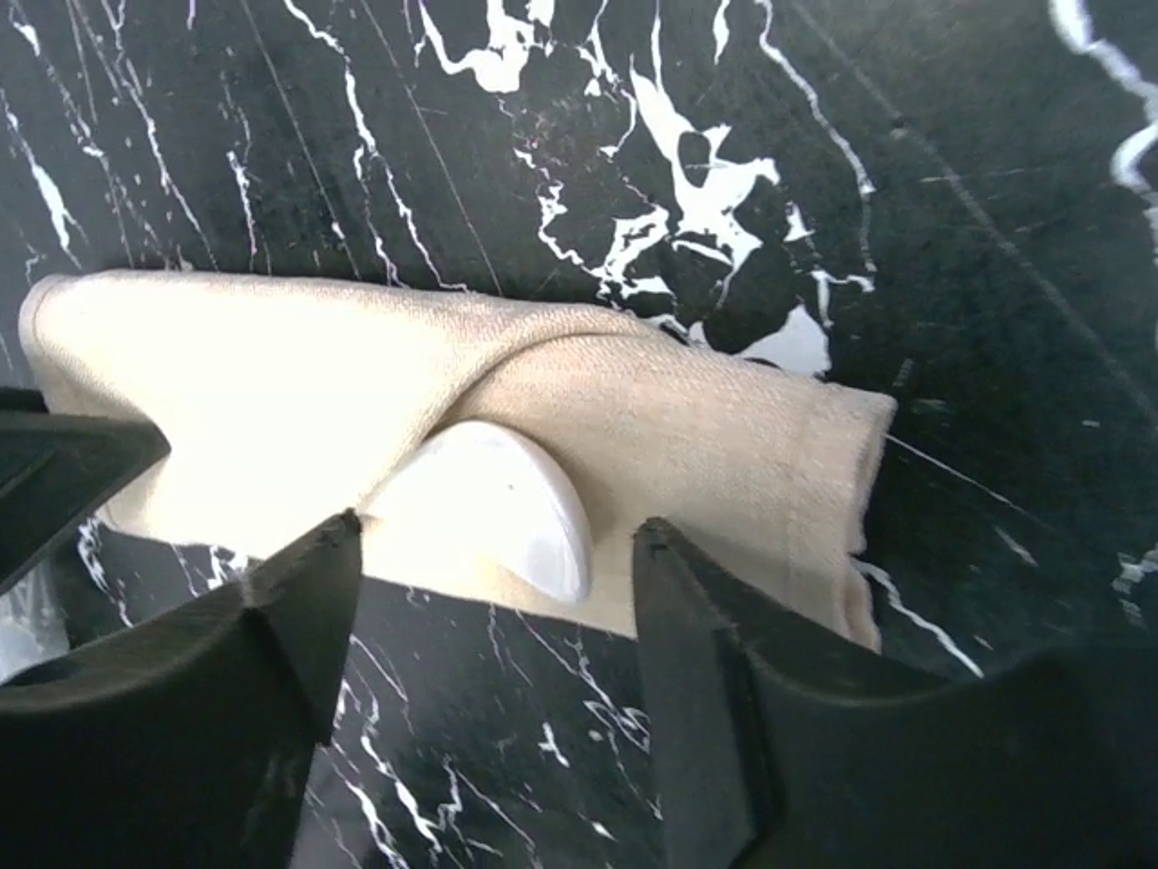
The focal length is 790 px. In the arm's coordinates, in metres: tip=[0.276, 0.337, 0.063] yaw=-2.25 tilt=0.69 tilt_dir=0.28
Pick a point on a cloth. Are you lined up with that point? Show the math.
Cloth: pixel (294, 379)
Spot straight below the gripper: (525, 507)
Error right in the image: about -0.074 m
Error up in the image: about 0.007 m
Image right, in the arm's axes = (cos(yaw), sin(yaw)) = (cos(-2.25), sin(-2.25)) = (-0.628, -0.778)
Image up, in the arm's axes = (-sin(yaw), cos(yaw)) = (0.778, -0.628)
Move = error right * image right + error up * image up = -0.074 * (-0.628, -0.778) + 0.007 * (0.778, -0.628) = (0.052, 0.053) m
Goal = tip + move = (0.276, 0.337) + (0.052, 0.053) = (0.328, 0.390) m
Distance to move = sqrt(0.052^2 + 0.053^2) = 0.074 m
Lined up (within 0.02 m)? 0.074 >= 0.02, so no
